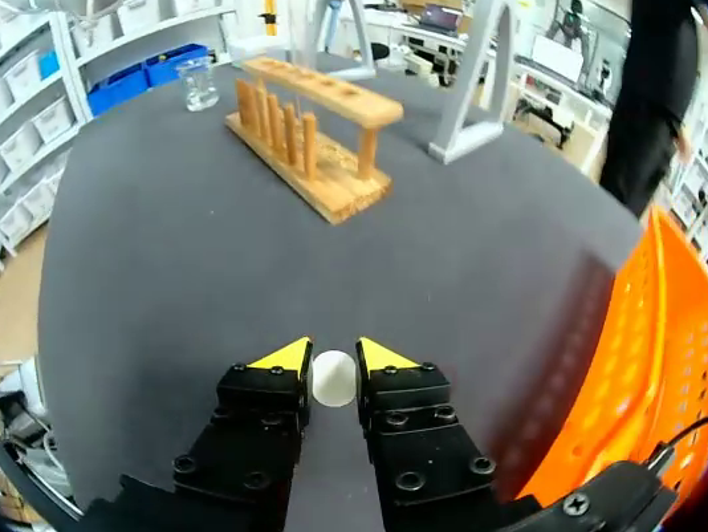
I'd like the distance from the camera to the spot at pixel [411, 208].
9.5 inches
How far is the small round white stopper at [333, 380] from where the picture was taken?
4.0 inches
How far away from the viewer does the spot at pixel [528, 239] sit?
9.0 inches
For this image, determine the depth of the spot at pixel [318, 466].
4.9 inches
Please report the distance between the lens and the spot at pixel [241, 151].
11.1 inches
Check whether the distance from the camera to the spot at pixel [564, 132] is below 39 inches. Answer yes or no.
no
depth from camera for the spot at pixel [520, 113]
95.4 inches
